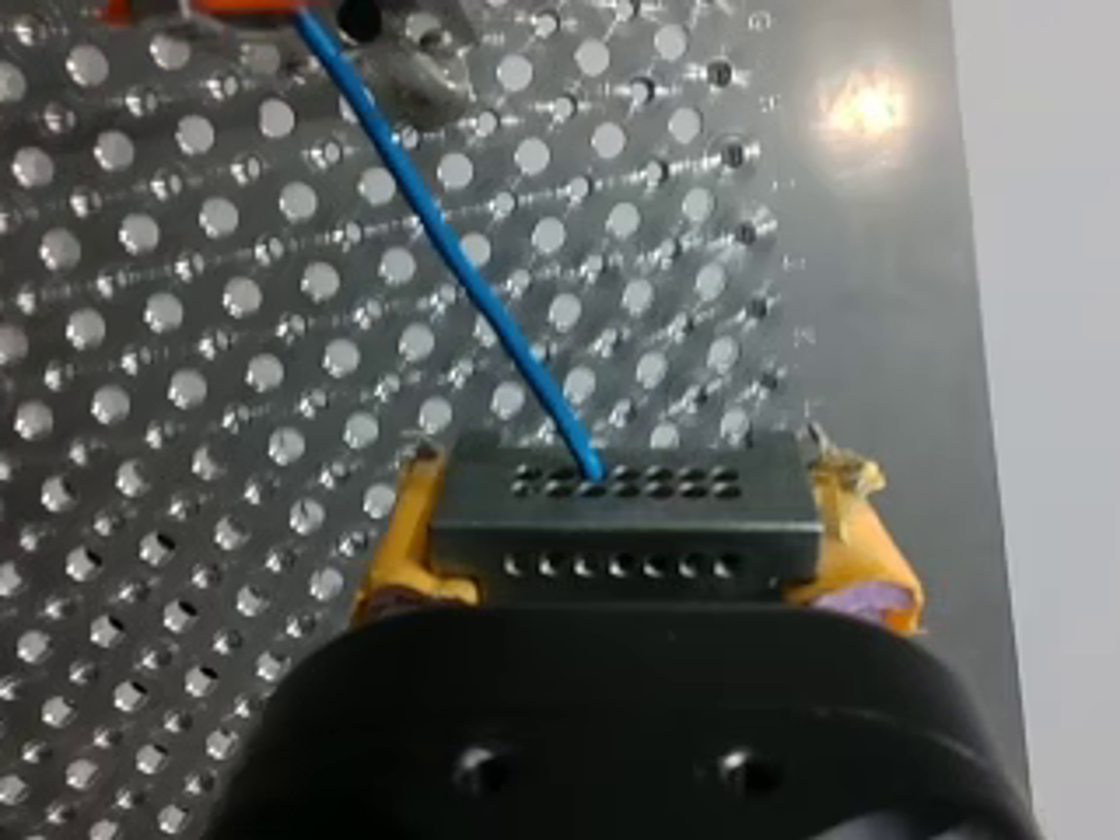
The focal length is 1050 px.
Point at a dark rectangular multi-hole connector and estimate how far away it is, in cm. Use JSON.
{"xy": [694, 530], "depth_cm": 11.6}
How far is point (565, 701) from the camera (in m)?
0.079
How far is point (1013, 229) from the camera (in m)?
0.328
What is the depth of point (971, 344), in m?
0.320
